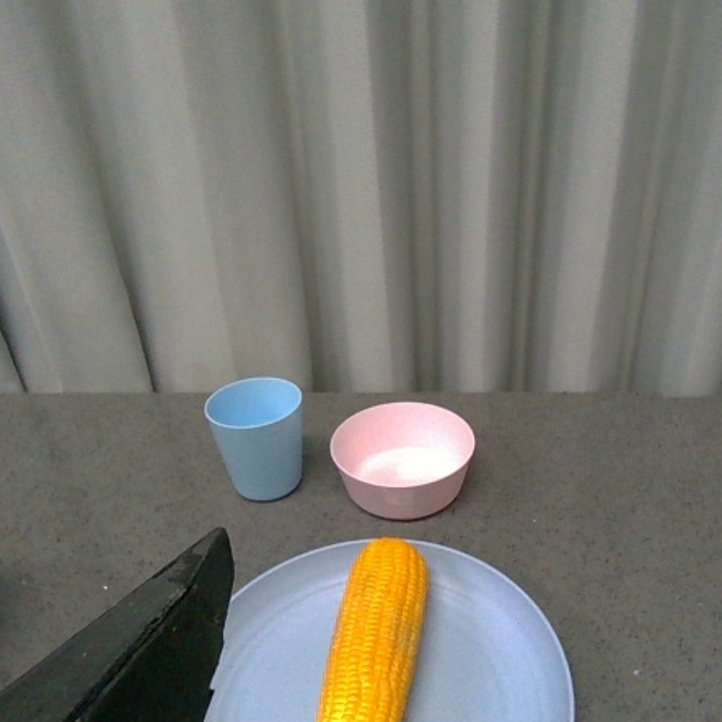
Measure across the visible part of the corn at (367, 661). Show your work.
Real size ≈ 4.8 cm
Edges: (330, 654), (413, 671)
Apparent size = sqrt((413 - 330)^2 + (671 - 654)^2) = 85 px
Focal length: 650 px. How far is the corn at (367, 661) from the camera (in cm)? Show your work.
Depth = focal length * real size / apparent size = 650 * 4.8 / 85 = 36.7 cm
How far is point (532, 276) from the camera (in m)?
0.682
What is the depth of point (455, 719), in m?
0.367
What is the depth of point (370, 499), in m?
0.514
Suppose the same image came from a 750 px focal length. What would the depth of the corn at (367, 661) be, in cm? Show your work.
Depth = focal length * real size / apparent size = 750 * 4.8 / 85 = 42.4 cm
